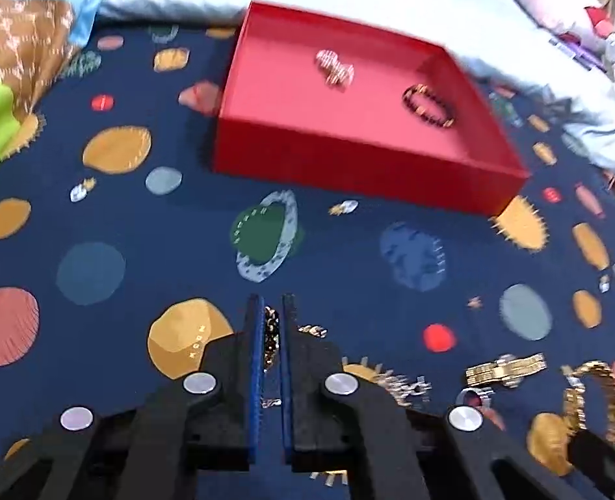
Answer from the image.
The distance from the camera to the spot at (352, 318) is 23.0 cm.
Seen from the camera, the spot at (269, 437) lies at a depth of 17.8 cm.
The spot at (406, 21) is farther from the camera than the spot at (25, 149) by 24.0 cm.
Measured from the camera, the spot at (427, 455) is 6.4 cm away.
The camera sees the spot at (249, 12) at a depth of 35.3 cm.
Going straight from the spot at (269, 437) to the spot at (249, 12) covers 37.8 cm.
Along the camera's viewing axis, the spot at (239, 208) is 25.6 cm out.
